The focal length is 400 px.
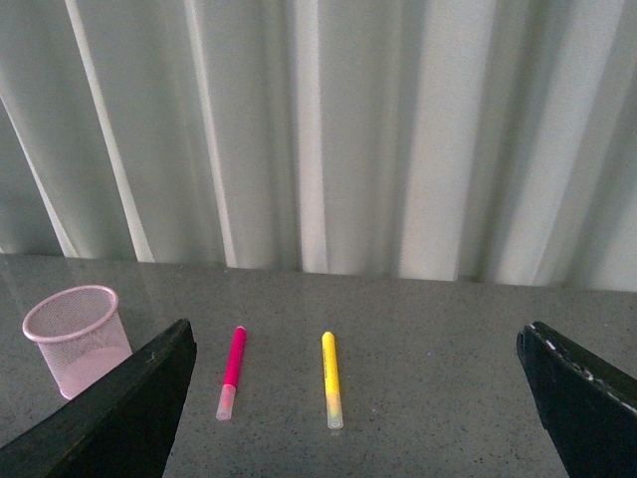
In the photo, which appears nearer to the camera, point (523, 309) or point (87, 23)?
point (87, 23)

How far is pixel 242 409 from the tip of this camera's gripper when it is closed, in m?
0.372

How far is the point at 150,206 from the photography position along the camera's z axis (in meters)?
0.645

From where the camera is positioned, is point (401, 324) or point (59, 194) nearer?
point (401, 324)

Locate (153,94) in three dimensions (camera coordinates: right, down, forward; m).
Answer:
(-0.239, -0.217, 0.570)

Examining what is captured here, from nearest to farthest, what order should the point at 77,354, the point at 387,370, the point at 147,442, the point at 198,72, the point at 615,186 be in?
the point at 147,442, the point at 77,354, the point at 387,370, the point at 198,72, the point at 615,186

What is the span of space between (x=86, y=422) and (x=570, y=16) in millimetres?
575

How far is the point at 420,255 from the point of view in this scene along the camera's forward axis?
2.095ft

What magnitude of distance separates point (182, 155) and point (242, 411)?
40.9cm

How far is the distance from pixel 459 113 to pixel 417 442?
394 mm

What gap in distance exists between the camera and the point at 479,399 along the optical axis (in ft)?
1.420

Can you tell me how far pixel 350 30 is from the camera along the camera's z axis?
1.591 ft

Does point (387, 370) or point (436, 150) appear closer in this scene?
point (387, 370)

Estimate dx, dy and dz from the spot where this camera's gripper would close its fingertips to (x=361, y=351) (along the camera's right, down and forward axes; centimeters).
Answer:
(4.6, 11.3, 40.2)

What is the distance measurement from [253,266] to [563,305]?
19.51 inches

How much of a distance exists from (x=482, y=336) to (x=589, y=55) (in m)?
0.360

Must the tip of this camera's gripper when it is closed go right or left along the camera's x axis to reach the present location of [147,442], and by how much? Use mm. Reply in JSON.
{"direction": "left", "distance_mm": 42}

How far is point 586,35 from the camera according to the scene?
0.444 meters

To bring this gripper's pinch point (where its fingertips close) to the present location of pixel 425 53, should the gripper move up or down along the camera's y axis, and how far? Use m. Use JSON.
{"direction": "up", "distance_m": 0.262}

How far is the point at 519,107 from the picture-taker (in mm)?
526

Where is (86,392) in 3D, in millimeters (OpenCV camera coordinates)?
(-42, 27, 72)

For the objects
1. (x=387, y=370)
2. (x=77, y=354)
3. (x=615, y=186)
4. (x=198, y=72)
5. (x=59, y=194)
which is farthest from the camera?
(x=59, y=194)

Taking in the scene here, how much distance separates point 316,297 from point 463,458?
301 mm

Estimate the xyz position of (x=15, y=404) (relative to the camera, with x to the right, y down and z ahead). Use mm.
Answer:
(-337, 179, 436)

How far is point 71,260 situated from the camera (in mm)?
717

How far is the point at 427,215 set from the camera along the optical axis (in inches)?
23.57

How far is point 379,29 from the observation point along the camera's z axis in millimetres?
498
